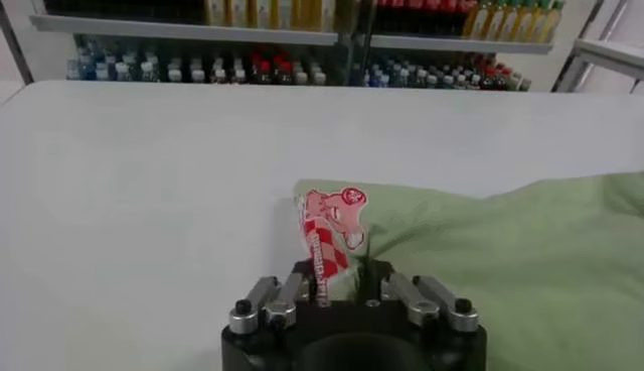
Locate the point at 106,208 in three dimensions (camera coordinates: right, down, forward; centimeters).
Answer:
(-17.0, 1.4, 26.0)

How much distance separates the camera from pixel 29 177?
277 millimetres

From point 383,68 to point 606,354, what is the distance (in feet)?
4.491

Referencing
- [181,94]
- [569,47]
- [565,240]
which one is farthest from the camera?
[569,47]

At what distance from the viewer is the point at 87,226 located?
9.59 inches

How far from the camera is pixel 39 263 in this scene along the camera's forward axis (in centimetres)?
21.4

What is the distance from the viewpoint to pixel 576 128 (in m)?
0.512

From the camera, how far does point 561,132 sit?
49.1 cm

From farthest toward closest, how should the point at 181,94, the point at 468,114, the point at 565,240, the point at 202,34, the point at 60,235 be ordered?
1. the point at 202,34
2. the point at 468,114
3. the point at 181,94
4. the point at 565,240
5. the point at 60,235

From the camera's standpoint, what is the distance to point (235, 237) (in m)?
0.253

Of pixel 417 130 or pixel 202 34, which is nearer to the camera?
pixel 417 130

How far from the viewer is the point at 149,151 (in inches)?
12.84

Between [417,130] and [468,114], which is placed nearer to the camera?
[417,130]

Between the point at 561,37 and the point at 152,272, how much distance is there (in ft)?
8.361

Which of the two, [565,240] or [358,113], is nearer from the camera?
[565,240]

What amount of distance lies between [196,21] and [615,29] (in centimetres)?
262.8

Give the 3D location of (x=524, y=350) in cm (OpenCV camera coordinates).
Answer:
(12.5, 9.8, 20.3)

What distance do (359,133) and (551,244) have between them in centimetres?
22.9

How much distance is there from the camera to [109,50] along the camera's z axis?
46.55 inches

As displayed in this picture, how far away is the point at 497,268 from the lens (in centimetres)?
25.2

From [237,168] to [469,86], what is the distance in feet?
4.531

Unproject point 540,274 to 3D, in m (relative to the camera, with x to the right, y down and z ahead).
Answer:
(0.168, 0.064, 0.252)

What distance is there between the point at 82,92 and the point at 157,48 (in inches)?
37.67
